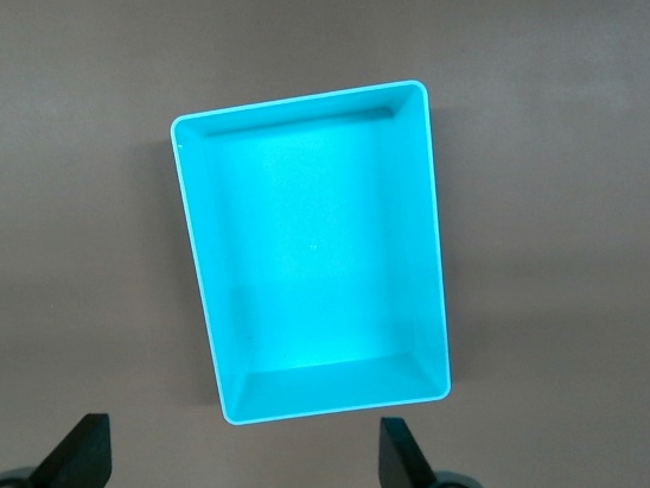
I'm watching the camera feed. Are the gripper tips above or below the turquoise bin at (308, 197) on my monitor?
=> below
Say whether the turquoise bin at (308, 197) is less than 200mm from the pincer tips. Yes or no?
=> no
